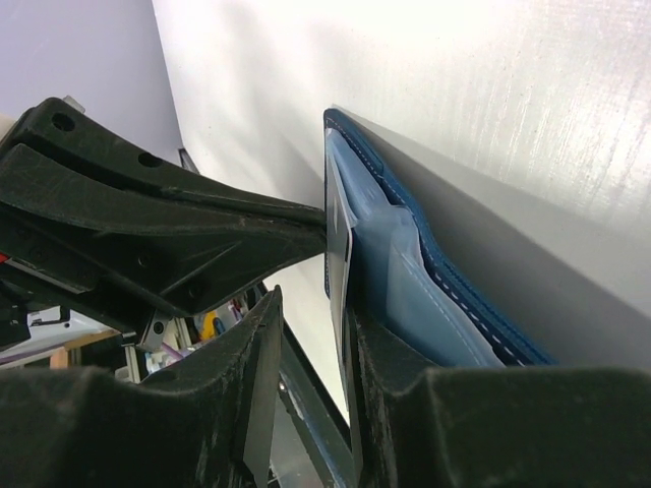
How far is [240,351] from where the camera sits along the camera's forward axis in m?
0.089

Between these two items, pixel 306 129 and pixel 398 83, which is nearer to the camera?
pixel 398 83

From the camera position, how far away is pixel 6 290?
0.601 ft

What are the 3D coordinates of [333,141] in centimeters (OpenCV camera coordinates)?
(0.2, -3.8, 14.5)

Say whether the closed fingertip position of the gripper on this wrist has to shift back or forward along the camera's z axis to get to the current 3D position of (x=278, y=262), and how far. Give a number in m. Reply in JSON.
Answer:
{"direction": "forward", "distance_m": 0.030}

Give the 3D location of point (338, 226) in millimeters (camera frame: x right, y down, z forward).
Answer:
(3, -7, 138)

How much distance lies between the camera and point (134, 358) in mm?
2534

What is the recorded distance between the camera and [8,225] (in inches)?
5.35

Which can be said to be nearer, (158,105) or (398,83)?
(398,83)

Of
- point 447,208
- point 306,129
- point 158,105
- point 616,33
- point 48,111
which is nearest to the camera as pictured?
point 616,33

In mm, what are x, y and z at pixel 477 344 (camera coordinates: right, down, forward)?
(32, 21, 86)

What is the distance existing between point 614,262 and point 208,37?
32.7 centimetres

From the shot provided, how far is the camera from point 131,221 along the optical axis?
0.478ft

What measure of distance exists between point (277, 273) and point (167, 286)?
0.147 metres

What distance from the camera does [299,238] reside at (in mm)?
165

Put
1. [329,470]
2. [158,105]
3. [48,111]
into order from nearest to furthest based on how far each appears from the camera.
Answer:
[48,111]
[329,470]
[158,105]

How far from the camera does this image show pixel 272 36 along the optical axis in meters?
0.197

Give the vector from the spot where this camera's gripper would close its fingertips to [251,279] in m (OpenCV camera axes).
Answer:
(-0.029, -0.004, 0.036)

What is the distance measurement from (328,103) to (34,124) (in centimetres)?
10.8

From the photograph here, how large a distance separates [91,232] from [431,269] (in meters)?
0.130

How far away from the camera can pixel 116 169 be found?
15.1cm

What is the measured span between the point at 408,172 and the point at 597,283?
0.064 metres

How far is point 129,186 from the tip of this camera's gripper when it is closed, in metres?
0.084

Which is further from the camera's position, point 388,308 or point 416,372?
point 388,308

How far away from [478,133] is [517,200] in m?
0.019

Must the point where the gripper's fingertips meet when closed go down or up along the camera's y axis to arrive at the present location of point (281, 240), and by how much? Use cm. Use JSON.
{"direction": "up", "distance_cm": 2.2}

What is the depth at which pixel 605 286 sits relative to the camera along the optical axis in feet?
0.259
